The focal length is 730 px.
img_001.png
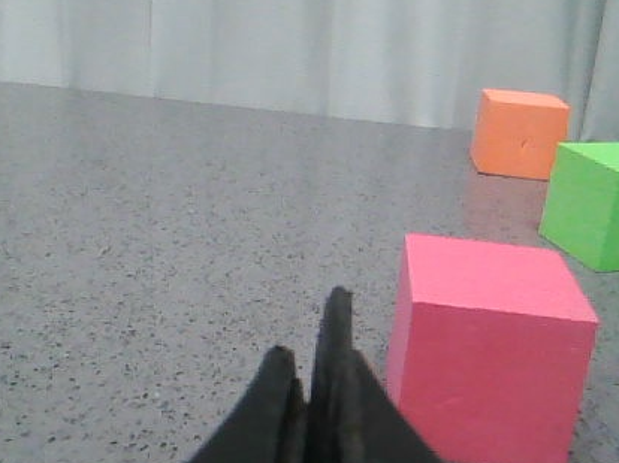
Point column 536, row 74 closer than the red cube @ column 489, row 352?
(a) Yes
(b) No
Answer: b
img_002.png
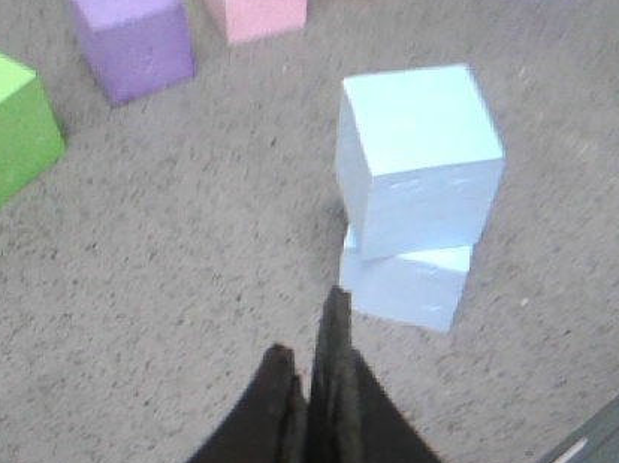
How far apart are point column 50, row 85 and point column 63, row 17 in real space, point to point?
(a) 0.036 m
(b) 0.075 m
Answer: b
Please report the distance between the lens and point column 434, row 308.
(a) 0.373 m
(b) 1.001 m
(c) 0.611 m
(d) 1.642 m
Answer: a
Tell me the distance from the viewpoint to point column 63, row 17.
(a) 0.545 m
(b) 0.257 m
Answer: a
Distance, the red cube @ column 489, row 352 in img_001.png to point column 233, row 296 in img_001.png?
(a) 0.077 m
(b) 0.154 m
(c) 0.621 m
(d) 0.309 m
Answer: b
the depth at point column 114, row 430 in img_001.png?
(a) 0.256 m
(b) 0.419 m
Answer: a
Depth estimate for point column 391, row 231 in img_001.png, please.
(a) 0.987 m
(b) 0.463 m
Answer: b
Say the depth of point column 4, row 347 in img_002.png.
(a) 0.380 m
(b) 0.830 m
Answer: a
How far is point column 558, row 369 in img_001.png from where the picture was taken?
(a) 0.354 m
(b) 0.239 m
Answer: b
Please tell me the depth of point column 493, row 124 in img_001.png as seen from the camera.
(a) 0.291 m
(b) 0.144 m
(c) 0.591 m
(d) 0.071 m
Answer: c
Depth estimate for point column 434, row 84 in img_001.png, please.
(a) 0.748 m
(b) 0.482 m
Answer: a
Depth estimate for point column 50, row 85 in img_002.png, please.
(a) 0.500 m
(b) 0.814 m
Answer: a
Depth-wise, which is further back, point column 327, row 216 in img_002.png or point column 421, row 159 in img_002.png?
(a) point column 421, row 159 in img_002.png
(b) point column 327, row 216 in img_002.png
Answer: b
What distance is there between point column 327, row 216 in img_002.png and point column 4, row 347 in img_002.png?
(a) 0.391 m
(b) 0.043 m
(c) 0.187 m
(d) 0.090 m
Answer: c
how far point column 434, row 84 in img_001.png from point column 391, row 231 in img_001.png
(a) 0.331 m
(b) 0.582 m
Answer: a
